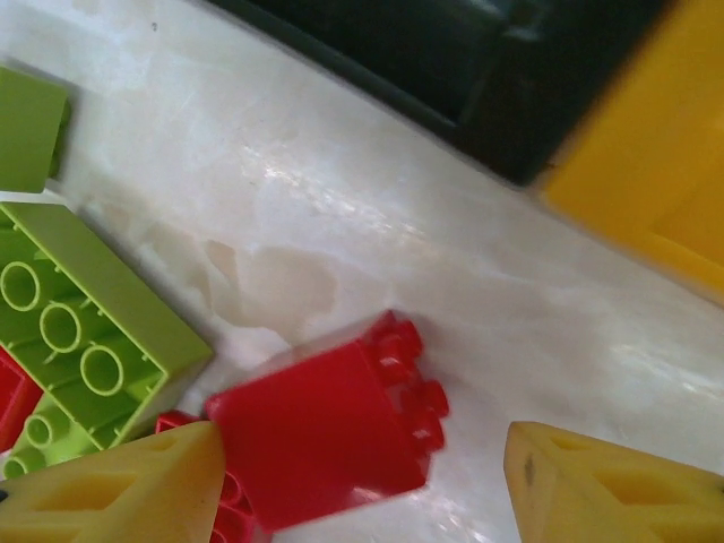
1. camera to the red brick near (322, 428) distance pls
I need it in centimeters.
9.3
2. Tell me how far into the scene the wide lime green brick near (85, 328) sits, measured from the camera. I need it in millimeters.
113
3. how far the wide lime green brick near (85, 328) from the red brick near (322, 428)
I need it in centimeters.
6.9
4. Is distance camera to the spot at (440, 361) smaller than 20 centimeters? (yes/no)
Yes
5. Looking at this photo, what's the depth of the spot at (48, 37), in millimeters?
130
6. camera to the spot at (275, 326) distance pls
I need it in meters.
0.123
